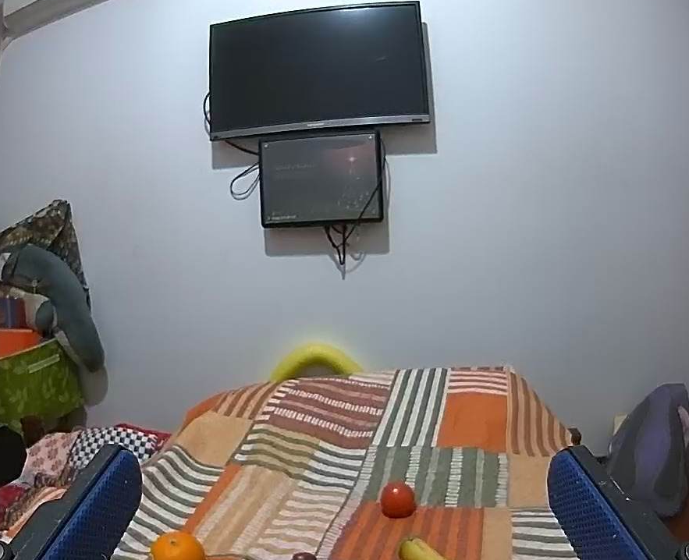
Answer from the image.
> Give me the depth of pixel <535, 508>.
I'd say 0.55 m.
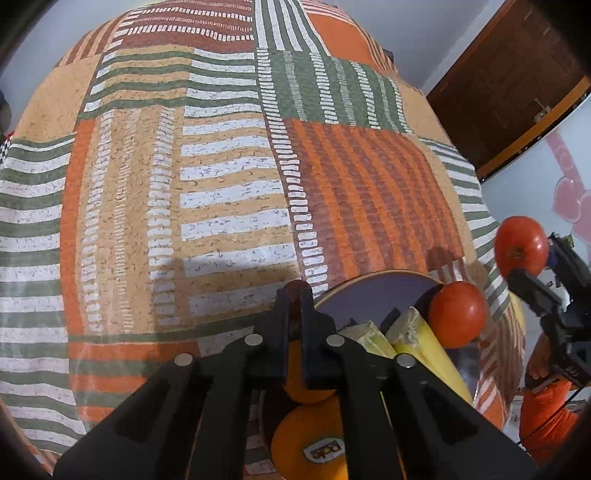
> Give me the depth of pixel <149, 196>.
I'd say 0.13 m.
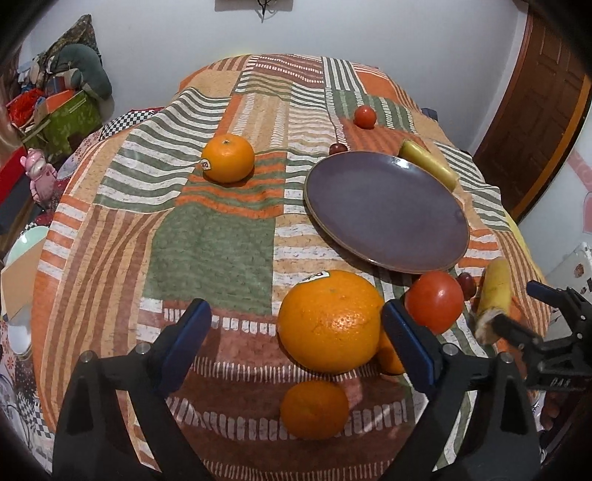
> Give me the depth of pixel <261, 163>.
I'd say 0.27 m.
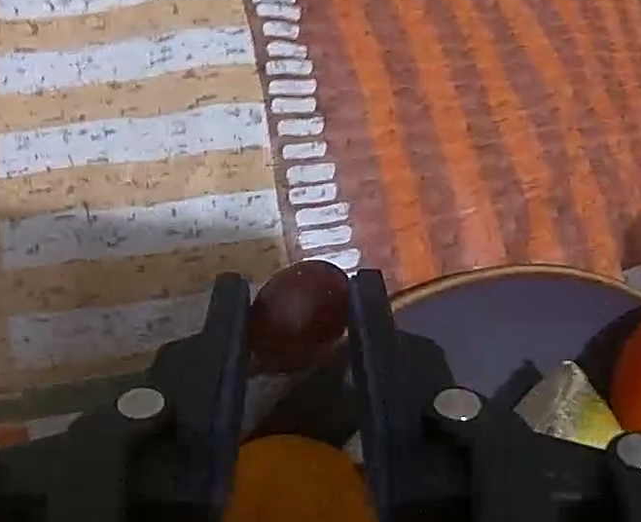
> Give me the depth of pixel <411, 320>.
I'd say 0.16 m.
